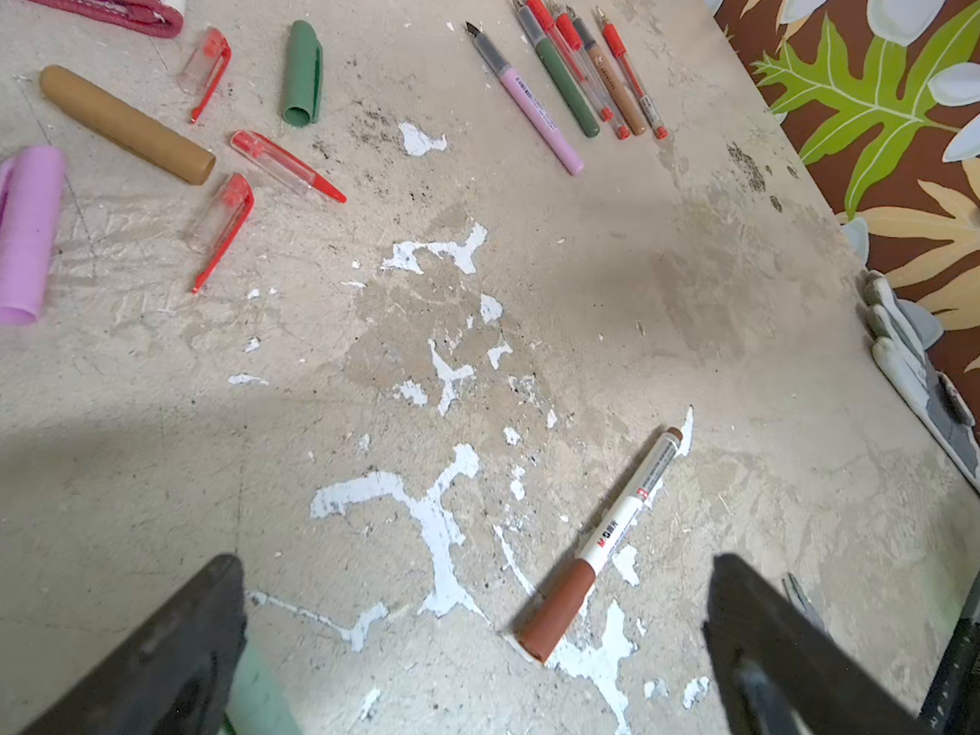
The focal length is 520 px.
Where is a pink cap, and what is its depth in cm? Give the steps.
Pixel: (20, 226)
Edges: (3, 323), (33, 148)
Size in the image = √((33 - 3)² + (323 - 148)²) = 178 px
Actual size ≈ 5.6 cm
Distance = focal length × actual size / size in the image = 520 × 5.6 / 178 = 16.4 cm
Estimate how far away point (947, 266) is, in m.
0.58
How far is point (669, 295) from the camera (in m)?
0.35
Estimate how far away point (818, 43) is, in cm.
66.4
